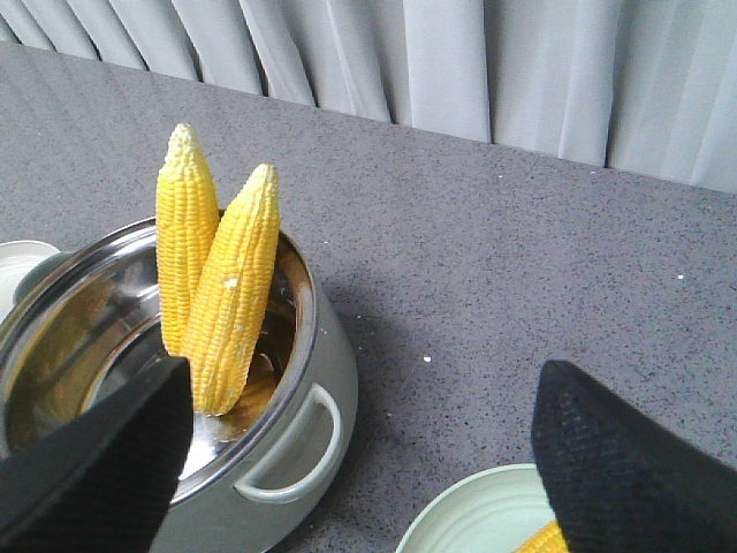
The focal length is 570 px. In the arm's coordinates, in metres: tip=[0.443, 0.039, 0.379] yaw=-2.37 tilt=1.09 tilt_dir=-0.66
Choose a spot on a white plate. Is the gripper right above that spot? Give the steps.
White plate: at (495, 509)
Spot straight below the gripper: below the picture
Error right in the picture: about 0.017 m
Error up in the picture: about 0.065 m
Picture right, in the arm's axes = (cos(yaw), sin(yaw)) = (cos(-2.37), sin(-2.37)) = (-0.717, -0.697)
Picture up, in the arm's axes = (-sin(yaw), cos(yaw)) = (0.697, -0.717)
Move = error right * picture right + error up * picture up = 0.017 * (-0.717, -0.697) + 0.065 * (0.697, -0.717) = (0.033, -0.058) m
Target = tip + move = (0.443, 0.039) + (0.033, -0.058) = (0.476, -0.019) m
Length of the move = sqrt(0.033^2 + (-0.058)^2) = 0.067 m
Lined up (within 0.02 m)? 0.067 >= 0.02, so no
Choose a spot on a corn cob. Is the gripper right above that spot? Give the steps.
Corn cob: at (228, 308)
Spot straight below the gripper: below the picture
Error right in the picture: about -0.136 m
Error up in the picture: about 0.164 m
Picture right, in the arm's axes = (cos(yaw), sin(yaw)) = (cos(-2.37), sin(-2.37)) = (-0.717, -0.697)
Picture up, in the arm's axes = (-sin(yaw), cos(yaw)) = (0.697, -0.717)
Move = error right * picture right + error up * picture up = -0.136 * (-0.717, -0.697) + 0.164 * (0.697, -0.717) = (0.212, -0.023) m
Target = tip + move = (0.443, 0.039) + (0.212, -0.023) = (0.655, 0.016) m
Length of the move = sqrt(0.212^2 + (-0.023)^2) = 0.213 m
Lined up (within 0.02 m)? 0.213 >= 0.02, so no
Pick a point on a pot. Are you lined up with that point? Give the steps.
Pot: at (83, 331)
Spot straight below the gripper: below the picture
Error right in the picture: about -0.276 m
Error up in the picture: about 0.189 m
Picture right, in the arm's axes = (cos(yaw), sin(yaw)) = (cos(-2.37), sin(-2.37)) = (-0.717, -0.697)
Picture up, in the arm's axes = (-sin(yaw), cos(yaw)) = (0.697, -0.717)
Move = error right * picture right + error up * picture up = -0.276 * (-0.717, -0.697) + 0.189 * (0.697, -0.717) = (0.330, 0.057) m
Target = tip + move = (0.443, 0.039) + (0.330, 0.057) = (0.773, 0.096) m
Length of the move = sqrt(0.330^2 + 0.057^2) = 0.335 m
Lined up (within 0.02 m)? 0.335 >= 0.02, so no
